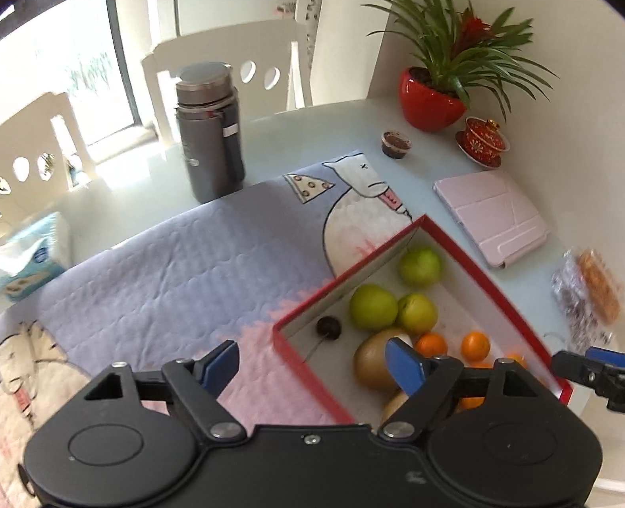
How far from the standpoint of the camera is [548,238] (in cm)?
46.8

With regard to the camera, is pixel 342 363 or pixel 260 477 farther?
pixel 342 363

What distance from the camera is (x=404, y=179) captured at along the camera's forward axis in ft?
1.56

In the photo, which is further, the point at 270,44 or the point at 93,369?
the point at 270,44

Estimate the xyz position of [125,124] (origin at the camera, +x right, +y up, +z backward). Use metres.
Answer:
(-1.190, 0.857, -1.492)

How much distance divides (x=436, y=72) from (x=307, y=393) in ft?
1.89

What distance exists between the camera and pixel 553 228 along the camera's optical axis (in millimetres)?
486

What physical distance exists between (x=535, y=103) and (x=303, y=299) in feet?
1.95

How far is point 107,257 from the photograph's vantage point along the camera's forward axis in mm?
302

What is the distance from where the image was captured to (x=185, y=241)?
32.8 centimetres

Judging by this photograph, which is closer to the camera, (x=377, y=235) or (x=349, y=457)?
(x=349, y=457)

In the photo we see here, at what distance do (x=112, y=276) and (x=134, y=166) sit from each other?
237 millimetres

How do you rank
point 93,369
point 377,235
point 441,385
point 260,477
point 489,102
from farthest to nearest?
point 489,102 → point 377,235 → point 93,369 → point 441,385 → point 260,477

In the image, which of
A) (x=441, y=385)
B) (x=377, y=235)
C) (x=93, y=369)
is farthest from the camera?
(x=377, y=235)

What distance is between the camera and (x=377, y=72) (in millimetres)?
559

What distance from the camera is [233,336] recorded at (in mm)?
287

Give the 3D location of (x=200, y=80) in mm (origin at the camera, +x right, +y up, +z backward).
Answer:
(-115, 182, -253)

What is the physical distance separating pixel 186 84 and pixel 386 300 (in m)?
0.30

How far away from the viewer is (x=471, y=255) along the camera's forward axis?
0.41m

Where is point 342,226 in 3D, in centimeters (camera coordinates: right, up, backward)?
(3.7, 3.5, -37.3)

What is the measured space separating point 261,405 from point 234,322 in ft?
0.29

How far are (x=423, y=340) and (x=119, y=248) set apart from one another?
1.199 ft

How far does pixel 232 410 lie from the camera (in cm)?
24.7
